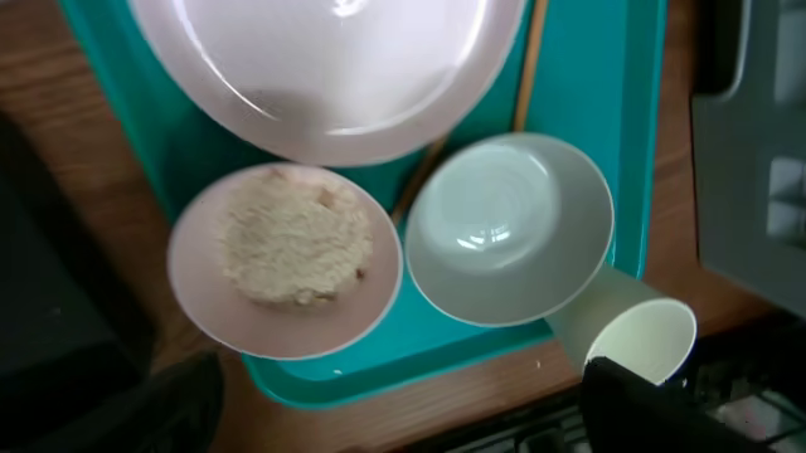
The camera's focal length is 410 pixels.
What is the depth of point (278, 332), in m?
0.254
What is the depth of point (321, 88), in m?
0.223
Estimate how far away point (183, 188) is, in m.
0.231
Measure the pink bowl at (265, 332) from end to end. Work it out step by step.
Physical span ≈ 12.0 cm
Endpoints: (168, 261), (402, 261)
Span in pixels = 402 − 168 = 234 px
